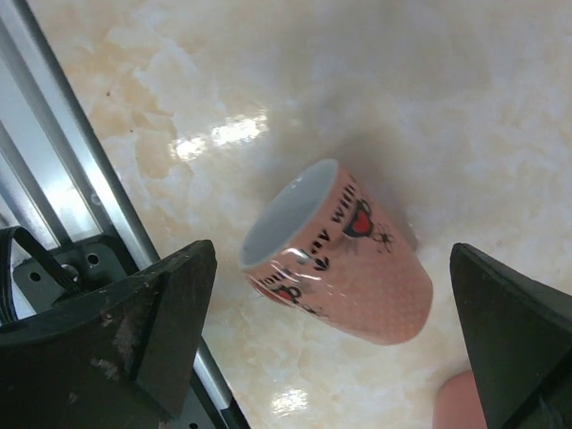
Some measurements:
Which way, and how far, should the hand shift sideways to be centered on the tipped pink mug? right: 0.004 meters
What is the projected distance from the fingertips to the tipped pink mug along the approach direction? 0.011 meters
